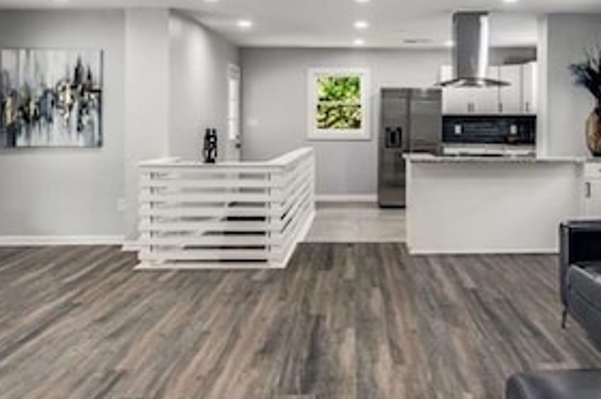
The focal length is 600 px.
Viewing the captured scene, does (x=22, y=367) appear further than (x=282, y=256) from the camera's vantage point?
No

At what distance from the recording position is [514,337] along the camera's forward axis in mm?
3666

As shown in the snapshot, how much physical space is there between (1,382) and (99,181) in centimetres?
344

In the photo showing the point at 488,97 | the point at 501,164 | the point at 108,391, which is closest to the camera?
the point at 108,391

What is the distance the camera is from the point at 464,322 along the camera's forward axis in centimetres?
397

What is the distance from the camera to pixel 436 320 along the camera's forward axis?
13.2 feet

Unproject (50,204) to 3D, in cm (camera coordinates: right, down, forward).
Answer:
(-254, 1, 660)

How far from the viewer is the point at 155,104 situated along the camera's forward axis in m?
6.19

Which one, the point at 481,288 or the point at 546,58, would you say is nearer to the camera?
the point at 481,288

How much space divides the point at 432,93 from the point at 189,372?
642cm

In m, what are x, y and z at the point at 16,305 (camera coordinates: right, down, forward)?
(-1.96, 0.70, 4.60)

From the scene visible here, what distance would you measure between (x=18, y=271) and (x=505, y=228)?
175 inches

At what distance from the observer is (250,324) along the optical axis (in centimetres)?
408

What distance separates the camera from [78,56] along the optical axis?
250 inches

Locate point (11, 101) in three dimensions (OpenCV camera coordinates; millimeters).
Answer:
(-2931, -1043, 6439)

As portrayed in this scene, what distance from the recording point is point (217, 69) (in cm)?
812

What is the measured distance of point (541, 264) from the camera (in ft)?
17.9

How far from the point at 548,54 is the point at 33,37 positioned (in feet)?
17.6

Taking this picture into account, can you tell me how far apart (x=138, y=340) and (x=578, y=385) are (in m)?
2.72

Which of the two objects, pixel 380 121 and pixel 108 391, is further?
pixel 380 121

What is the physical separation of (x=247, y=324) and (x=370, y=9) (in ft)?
11.1

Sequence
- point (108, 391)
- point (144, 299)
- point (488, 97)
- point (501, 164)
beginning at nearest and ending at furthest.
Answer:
point (108, 391) < point (144, 299) < point (501, 164) < point (488, 97)

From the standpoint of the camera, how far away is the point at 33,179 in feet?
21.6
